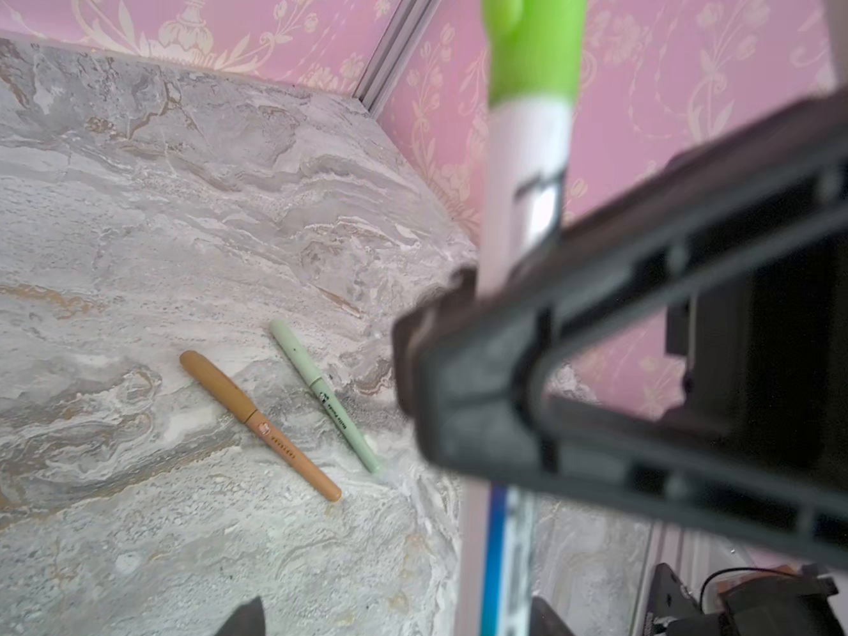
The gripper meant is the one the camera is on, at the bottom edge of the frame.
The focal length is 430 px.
Does the tan-brown pen at pixel x=259, y=424 sit on the left-hand side of the gripper in this picture? True or false?

True.

Work out how far the gripper fingertips are from the thin stick pen at pixel x=527, y=159. No need to be exact.

9 cm.

Along the approach direction, how far is the tan-brown pen at pixel x=259, y=424 past the fingertips? No need to be exact.

18 cm.

Relative to where the hand is now, is the pale green pen at pixel x=322, y=395 left or right?

Left.

Is the gripper going to be short of the pale green pen at pixel x=322, y=395 even after moving 10 cm in the direction it points? True or false?

True.

